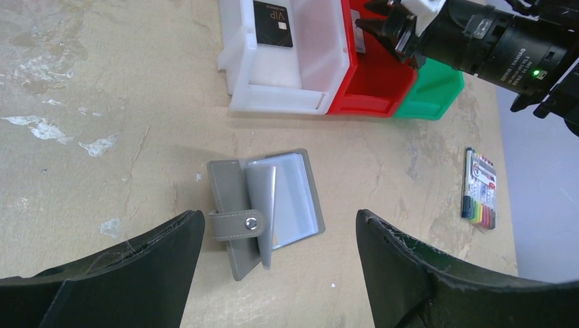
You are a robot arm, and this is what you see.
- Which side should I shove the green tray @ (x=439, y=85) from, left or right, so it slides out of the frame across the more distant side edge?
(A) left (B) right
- (B) right
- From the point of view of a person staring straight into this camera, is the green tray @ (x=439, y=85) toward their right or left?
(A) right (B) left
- (B) left
